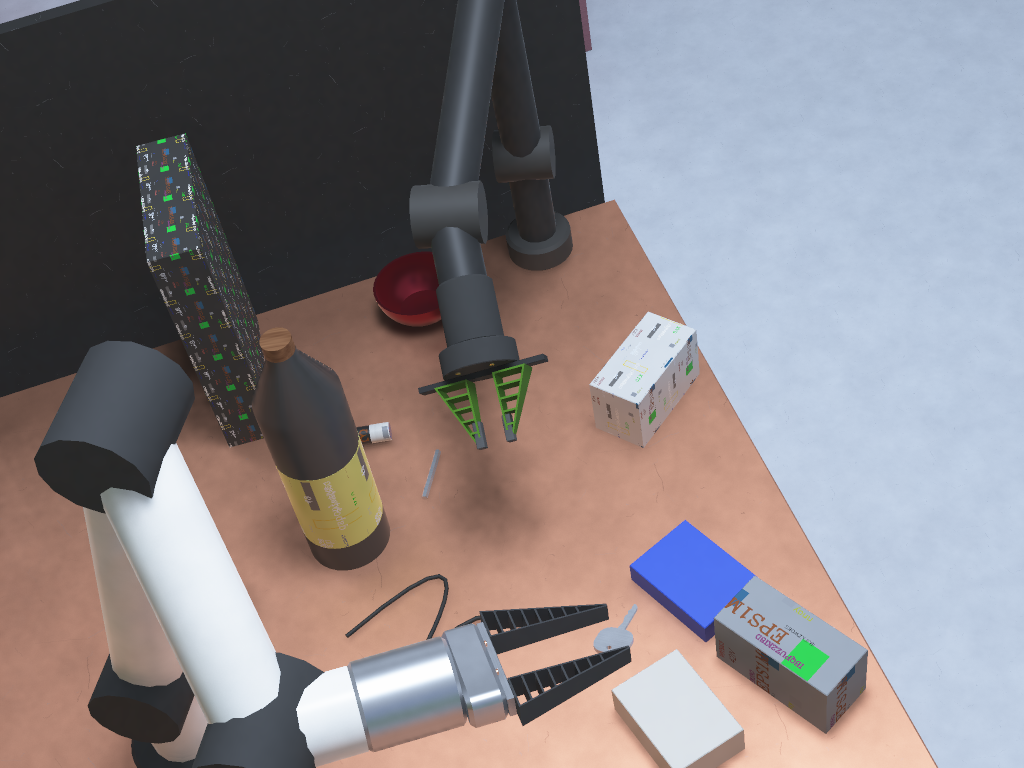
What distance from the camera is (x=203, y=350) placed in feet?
5.268

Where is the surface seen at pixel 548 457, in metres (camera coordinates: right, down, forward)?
(0.040, 0.080, 1.646)

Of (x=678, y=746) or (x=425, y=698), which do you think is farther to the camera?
(x=678, y=746)

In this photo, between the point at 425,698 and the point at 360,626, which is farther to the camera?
the point at 360,626

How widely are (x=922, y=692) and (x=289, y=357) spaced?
45.58 inches

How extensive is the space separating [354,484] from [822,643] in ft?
1.572

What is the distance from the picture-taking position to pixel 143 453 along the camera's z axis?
3.388ft

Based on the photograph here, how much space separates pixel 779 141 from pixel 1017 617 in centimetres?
112.9

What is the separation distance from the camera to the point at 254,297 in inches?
77.15

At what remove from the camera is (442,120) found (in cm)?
147.1

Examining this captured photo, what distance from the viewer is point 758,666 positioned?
1396 mm

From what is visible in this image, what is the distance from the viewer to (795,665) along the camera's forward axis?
1.355m

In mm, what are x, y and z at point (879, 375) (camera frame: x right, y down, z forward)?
(611, -14, 2500)

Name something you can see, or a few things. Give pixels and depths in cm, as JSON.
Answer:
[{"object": "key", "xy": [615, 635], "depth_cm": 114.8}, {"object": "box", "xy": [690, 577], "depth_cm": 148.5}]

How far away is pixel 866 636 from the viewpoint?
7.152ft

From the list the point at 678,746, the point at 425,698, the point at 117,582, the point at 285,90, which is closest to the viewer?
the point at 425,698

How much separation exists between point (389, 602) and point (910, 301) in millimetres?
1383

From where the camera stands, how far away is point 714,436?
163.3cm
